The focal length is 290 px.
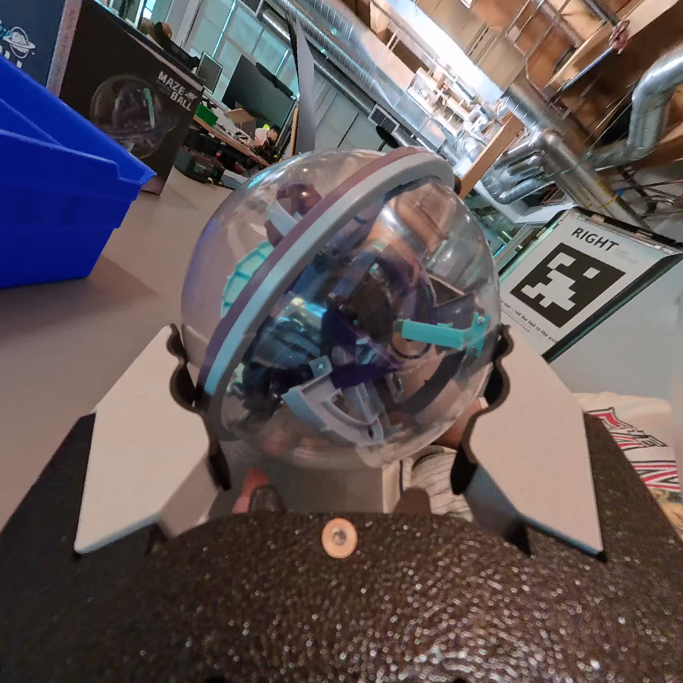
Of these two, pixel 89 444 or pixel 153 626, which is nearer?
pixel 153 626

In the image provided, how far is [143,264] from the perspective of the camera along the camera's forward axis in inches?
11.77

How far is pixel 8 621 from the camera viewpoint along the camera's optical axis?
1.72 inches

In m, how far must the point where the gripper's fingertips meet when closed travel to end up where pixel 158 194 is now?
0.48

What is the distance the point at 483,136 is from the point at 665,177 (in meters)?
2.20

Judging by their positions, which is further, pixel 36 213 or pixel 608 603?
pixel 36 213

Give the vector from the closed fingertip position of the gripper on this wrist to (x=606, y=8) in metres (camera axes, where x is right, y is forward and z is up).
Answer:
(1.788, 1.779, 2.231)

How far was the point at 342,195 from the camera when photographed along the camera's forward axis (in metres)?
0.09

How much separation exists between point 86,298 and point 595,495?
0.991 ft

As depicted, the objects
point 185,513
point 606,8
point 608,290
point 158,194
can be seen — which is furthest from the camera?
point 606,8

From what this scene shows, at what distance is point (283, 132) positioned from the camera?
122.10 inches

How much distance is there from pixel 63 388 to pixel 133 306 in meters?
0.10

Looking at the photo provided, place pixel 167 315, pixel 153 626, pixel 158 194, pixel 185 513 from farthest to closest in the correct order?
1. pixel 158 194
2. pixel 167 315
3. pixel 185 513
4. pixel 153 626

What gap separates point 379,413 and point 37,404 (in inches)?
6.91

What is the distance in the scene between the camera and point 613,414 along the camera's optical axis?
40.1 centimetres

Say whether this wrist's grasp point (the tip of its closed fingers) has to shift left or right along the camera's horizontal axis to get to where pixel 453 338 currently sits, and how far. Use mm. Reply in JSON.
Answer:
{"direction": "right", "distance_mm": 41}

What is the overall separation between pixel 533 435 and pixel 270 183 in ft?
0.40

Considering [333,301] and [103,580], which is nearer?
[103,580]

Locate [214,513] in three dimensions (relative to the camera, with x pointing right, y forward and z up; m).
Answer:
(-0.071, 0.161, -0.097)

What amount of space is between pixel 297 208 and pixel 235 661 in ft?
0.36

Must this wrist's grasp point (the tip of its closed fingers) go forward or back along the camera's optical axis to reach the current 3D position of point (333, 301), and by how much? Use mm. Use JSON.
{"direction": "back", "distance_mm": 55}

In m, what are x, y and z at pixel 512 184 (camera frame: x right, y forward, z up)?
(2.582, 4.319, 2.367)

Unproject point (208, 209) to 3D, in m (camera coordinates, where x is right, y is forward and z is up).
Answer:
(-0.272, 0.584, 0.269)

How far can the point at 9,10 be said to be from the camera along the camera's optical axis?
273 mm

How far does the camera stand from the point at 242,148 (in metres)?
3.08

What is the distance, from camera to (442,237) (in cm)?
10.9

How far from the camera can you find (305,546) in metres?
0.05
